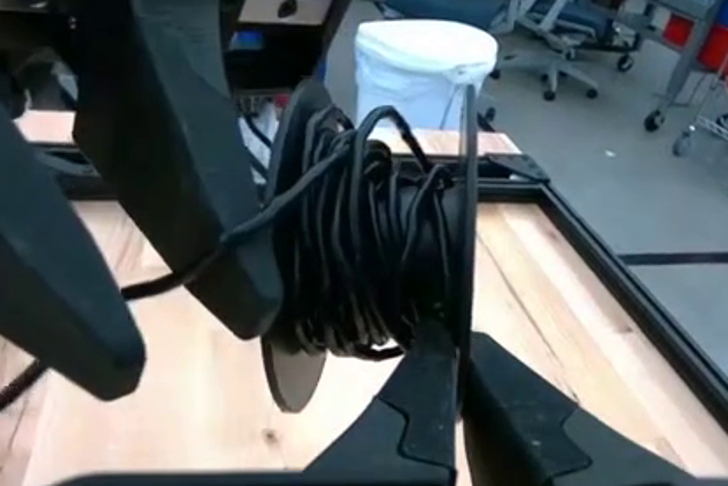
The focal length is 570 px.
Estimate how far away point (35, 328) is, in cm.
8.0
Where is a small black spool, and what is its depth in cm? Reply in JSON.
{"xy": [293, 364], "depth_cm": 13.5}
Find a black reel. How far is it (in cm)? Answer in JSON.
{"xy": [392, 209], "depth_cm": 12.7}
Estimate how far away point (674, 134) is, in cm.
319.3
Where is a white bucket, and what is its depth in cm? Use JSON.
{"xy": [423, 58], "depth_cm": 157.0}
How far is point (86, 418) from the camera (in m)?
0.330
